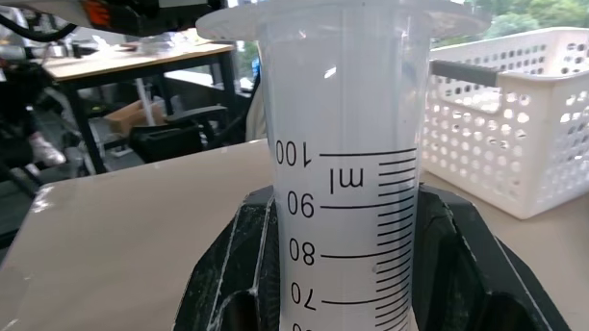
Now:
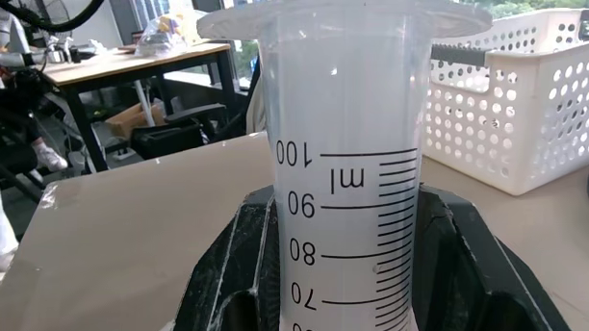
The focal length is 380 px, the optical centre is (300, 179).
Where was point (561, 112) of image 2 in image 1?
[571, 136]
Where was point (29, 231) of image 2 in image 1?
[20, 236]
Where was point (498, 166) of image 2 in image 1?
[505, 189]
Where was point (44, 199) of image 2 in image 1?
[37, 202]
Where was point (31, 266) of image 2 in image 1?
[22, 273]
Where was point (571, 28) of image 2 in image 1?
[580, 48]
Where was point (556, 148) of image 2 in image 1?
[565, 173]
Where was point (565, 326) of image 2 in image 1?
on the gripper
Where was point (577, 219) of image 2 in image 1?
[585, 247]
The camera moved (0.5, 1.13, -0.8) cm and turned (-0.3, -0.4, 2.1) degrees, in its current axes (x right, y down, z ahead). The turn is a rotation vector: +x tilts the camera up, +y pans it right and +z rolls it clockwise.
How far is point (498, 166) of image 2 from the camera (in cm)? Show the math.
Match in image 1: (505, 189)
Lens distortion: small
With the camera's turn undone = (505, 189) rotated by (0.3, 0.4, -2.1) degrees = (509, 179)
Parallax in y = 179 - 166 = 13 px
Pixels from centre = 179 - 179 = 0 px
Depth = (focal length * move down - pixels from centre * move ahead) / parallax = (380 * 1.13 - 0 * (-0.8)) / 13 = (429.4 - 0) / 13 = 429.4 / 13 = 33.0 cm
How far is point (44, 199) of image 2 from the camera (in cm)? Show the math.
Match in image 1: (37, 202)
Lens distortion: small
With the camera's turn undone = (37, 202) rotated by (0.3, 0.4, -2.1) degrees = (42, 209)
Parallax in y = 209 - 199 = 10 px
Pixels from centre = 209 - 179 = 30 px
Depth = (focal length * move down - pixels from centre * move ahead) / parallax = (380 * 1.13 - 30 * (-0.8)) / 10 = (429.4 - (-24)) / 10 = 453.4 / 10 = 45.3 cm
